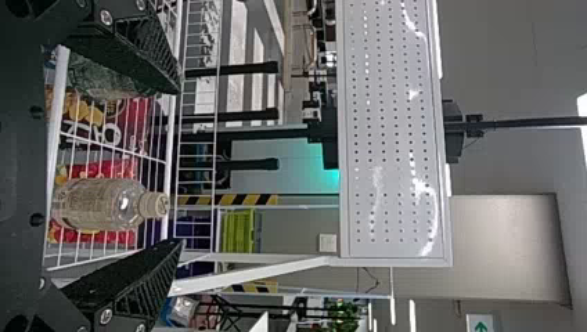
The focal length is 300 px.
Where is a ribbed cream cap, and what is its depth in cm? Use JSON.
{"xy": [154, 201], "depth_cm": 35.1}
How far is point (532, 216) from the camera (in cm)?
200.4
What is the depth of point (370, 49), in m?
0.591
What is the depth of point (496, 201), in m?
2.047
